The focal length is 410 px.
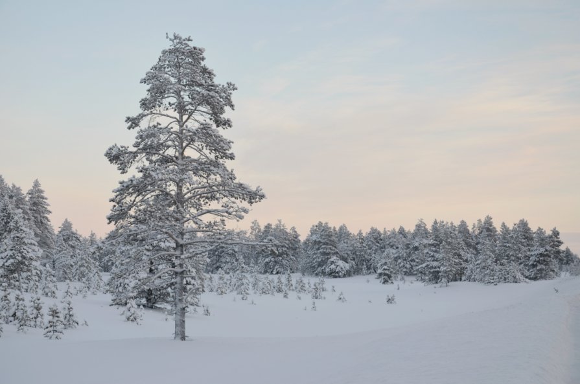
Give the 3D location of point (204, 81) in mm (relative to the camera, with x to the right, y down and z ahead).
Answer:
(-3306, -4258, 16000)

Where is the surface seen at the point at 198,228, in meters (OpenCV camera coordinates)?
(-3.45, 1.39, 15.62)

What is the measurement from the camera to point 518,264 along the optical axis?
5994cm

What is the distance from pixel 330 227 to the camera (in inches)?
2822

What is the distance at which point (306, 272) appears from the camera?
261ft

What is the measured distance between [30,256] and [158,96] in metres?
17.5

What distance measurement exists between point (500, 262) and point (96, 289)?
162 feet

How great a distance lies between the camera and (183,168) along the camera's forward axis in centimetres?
1548

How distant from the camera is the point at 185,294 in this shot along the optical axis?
16.0 m

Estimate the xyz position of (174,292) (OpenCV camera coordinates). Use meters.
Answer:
(-8.14, 7.05, 29.05)

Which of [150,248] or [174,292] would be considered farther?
[174,292]

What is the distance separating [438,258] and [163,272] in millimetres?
41830

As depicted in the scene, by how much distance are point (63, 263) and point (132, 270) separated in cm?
4726

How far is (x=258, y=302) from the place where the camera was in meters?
36.6

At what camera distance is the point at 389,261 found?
57344 millimetres

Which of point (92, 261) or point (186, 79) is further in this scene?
point (92, 261)

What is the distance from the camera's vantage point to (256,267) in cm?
6931

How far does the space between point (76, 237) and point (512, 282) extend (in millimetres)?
57764

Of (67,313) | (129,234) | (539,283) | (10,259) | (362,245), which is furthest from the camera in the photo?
(362,245)

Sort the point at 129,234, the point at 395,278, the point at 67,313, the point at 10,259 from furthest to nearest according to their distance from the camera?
the point at 395,278, the point at 10,259, the point at 67,313, the point at 129,234

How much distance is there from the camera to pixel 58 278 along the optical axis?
180 ft

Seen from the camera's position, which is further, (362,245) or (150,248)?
(362,245)

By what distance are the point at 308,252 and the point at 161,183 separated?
6287 cm
